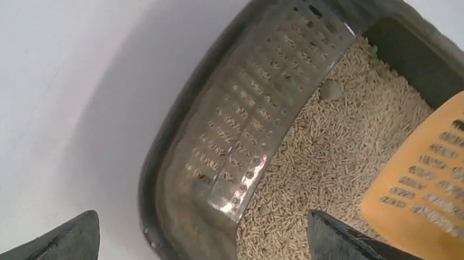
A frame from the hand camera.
<question>Going by the picture, should the orange slotted scoop near (428, 202) be shifted right or left to make it less off-centre?
(1) right
(2) left</question>
<answer>2</answer>
<question>If someone blew on the orange slotted scoop near (428, 202) from the side facing the middle of the photo, which way would it drift in the image, right or left?
(1) left
(2) right</question>
<answer>2</answer>
